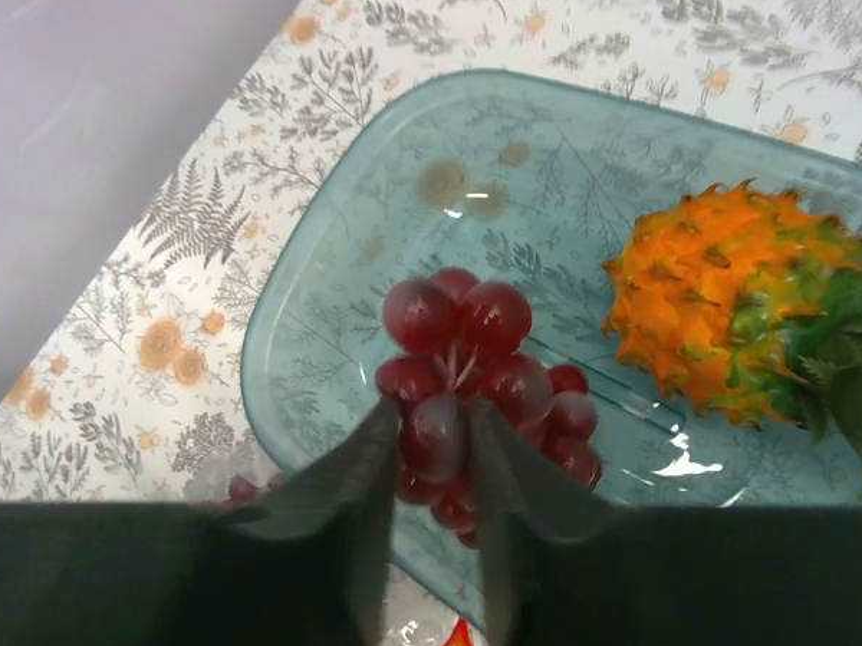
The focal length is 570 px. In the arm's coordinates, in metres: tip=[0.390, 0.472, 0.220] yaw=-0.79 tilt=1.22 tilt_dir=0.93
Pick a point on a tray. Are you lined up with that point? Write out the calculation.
Tray: at (515, 178)
Spot straight below the gripper: (434, 408)
Gap right in the image ≈ -0.019 m (as if seen from straight overhead; perspective puts the point's pixel right of the landing spot)
Gap up in the image ≈ 0.192 m
Image right, in the arm's axes = (cos(yaw), sin(yaw)) = (cos(-0.79), sin(-0.79)) = (0.704, -0.710)
Image up, in the arm's axes = (-sin(yaw), cos(yaw)) = (0.710, 0.704)
Move = gap right · image right + gap up · image up = -0.019 · (0.704, -0.710) + 0.192 · (0.710, 0.704) = (0.123, 0.149) m
New position = tip + move = (0.390, 0.472) + (0.123, 0.149) = (0.513, 0.621) m
Length of the move = √(0.123² + 0.149²) = 0.193 m
Lined up (within 0.02 m)? 0.193 ≥ 0.02, so no
